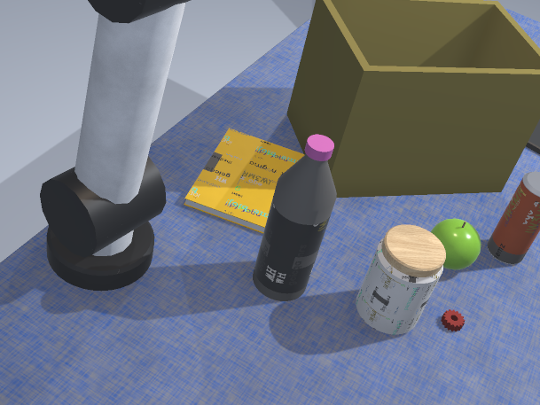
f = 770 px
Please verify whether the lens is less than 10 inches from the bottle at (296, 223). (Y/N) Answer: N
how far apart the jar at (401, 279) and the can at (521, 219) Answer: 9.7 inches
i need the depth for the gear at (452, 320) Answer: 38.5 inches
Let me know whether the jar at (401, 279) is farther from the camera than 20 inches. (Y/N) Answer: Y
Taking depth into account, what's the distance between the gear at (452, 320) and the bottle at (296, 223)? Answer: 10.2 inches
